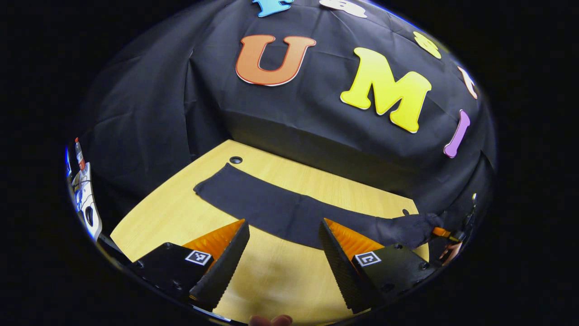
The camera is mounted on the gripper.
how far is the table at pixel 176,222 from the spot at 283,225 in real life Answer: 30.3 cm.
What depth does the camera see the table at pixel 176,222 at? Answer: 27.3 cm.
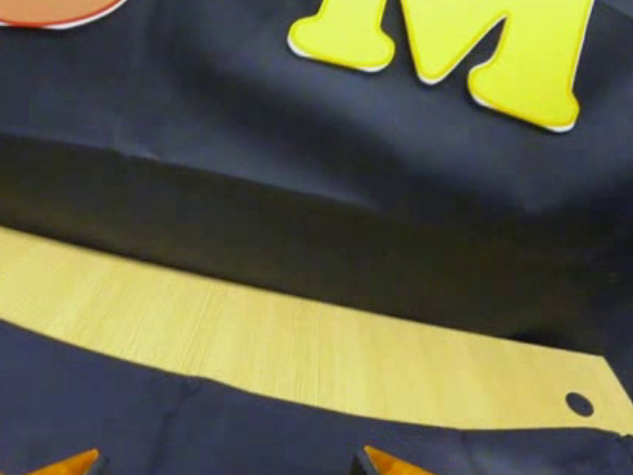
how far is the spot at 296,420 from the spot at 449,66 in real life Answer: 45.5 cm.
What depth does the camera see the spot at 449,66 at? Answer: 49.6 cm.
